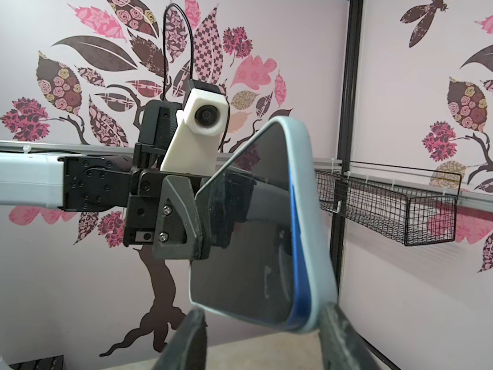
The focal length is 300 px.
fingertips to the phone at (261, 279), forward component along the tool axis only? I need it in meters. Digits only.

0.023

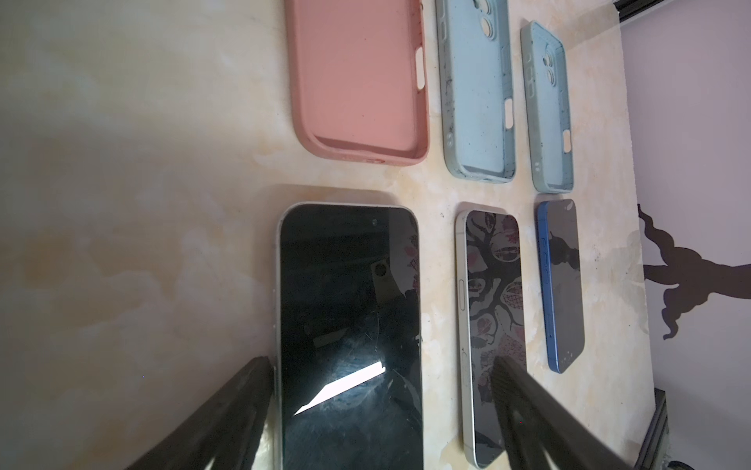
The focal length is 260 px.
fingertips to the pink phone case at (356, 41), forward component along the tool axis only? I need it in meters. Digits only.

0.093

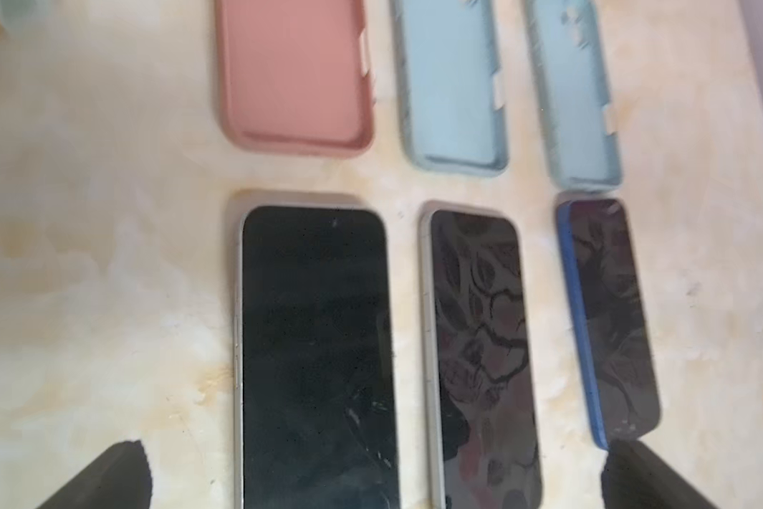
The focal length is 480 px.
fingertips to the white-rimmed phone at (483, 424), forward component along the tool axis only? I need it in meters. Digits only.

0.106

